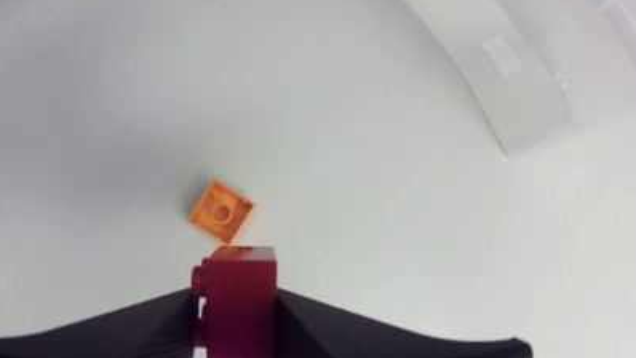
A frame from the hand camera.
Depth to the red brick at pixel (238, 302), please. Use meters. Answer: 0.09 m
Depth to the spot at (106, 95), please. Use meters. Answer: 0.24 m
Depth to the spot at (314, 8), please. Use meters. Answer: 0.30 m
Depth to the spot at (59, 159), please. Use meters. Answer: 0.22 m
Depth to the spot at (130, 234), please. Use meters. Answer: 0.22 m
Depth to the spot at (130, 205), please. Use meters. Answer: 0.23 m
